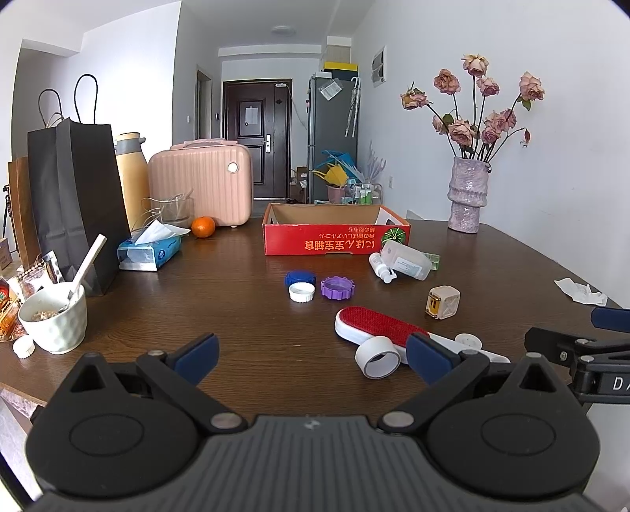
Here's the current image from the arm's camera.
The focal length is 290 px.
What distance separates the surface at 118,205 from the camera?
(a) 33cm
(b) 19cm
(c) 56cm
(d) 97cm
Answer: c
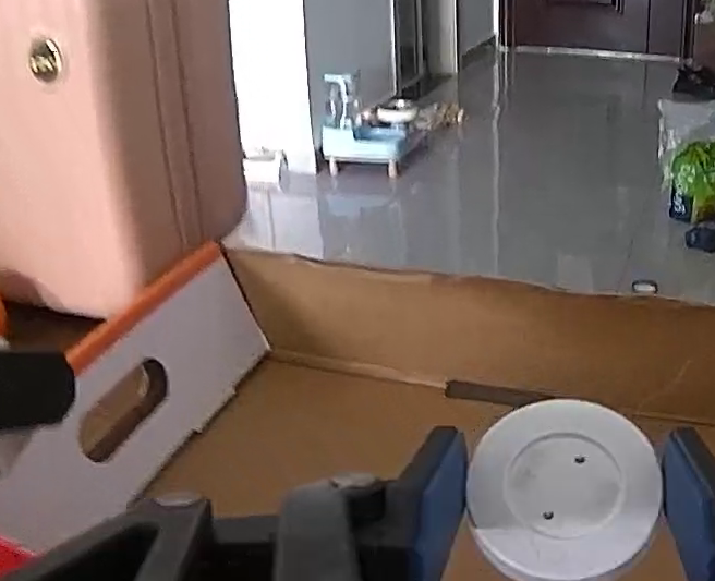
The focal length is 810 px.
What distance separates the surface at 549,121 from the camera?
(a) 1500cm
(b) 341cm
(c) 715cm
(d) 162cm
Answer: b
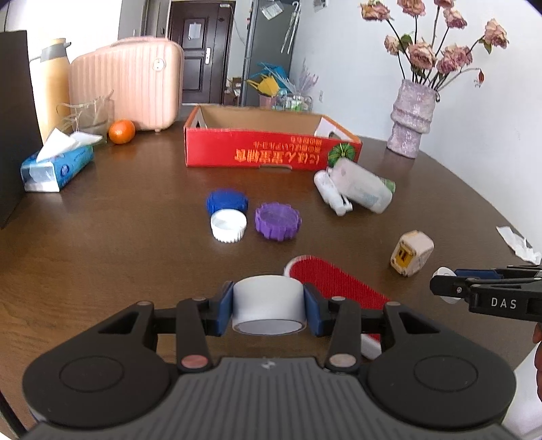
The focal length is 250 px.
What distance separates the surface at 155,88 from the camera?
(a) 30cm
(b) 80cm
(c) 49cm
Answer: c
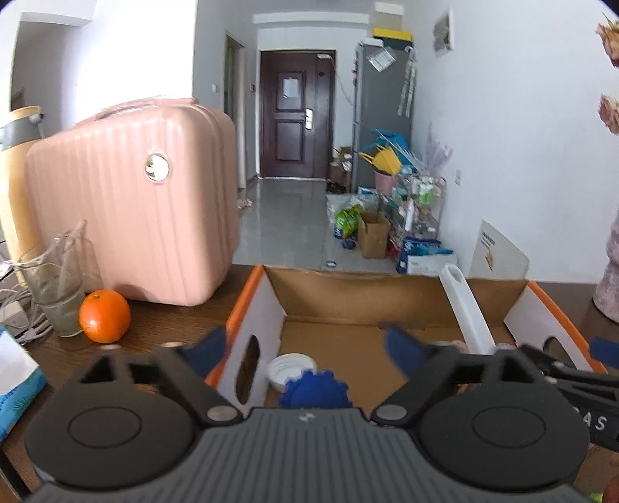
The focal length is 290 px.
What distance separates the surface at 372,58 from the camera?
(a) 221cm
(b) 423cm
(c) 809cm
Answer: a
